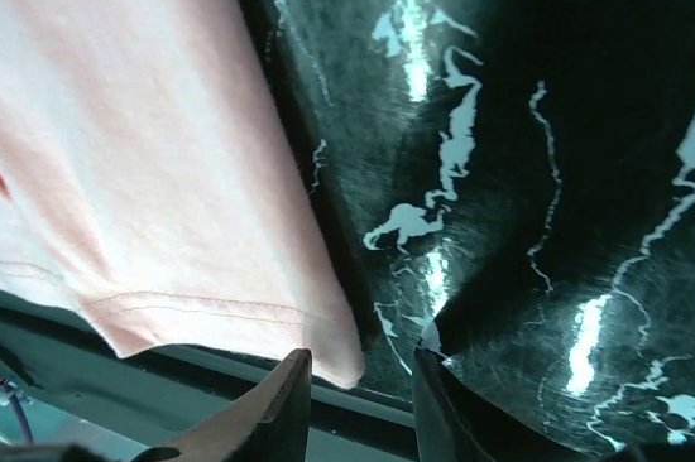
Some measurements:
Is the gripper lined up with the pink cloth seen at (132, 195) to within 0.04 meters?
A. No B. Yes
A
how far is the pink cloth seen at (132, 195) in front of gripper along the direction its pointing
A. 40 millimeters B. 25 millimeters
A
